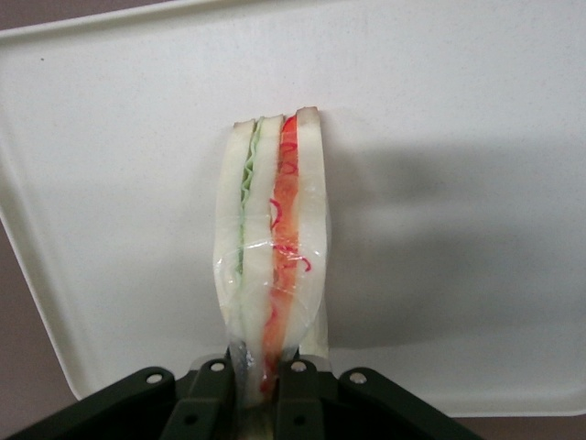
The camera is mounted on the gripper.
1. For the wrapped sandwich at pixel 273,243 and point 379,369, which is farther from the camera?
A) the wrapped sandwich at pixel 273,243 B) point 379,369
B
2. What's the spatial distance between point 79,323 and the wrapped sandwich at pixel 273,243?
A) 19.4 centimeters B) 13.6 centimeters
A
3. What's the 3D distance point 43,416 to point 106,181?
A) 15.8 centimeters B) 22.3 centimeters
B
4. Depth reading at point 43,416?
A) 29.6 centimeters B) 13.8 centimeters C) 6.4 centimeters D) 63.7 centimeters
A
